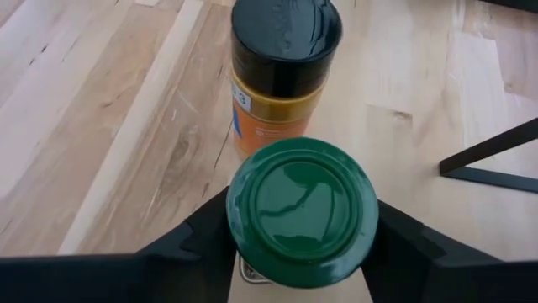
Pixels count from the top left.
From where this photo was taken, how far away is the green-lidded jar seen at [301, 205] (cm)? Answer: Estimated at 7.8cm.
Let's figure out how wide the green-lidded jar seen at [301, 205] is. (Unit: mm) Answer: Best guess: 43mm.
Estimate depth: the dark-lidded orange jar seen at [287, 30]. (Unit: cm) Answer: Estimated at 10.3cm.
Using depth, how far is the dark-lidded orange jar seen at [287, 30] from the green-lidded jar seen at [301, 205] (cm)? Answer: About 6.6cm.
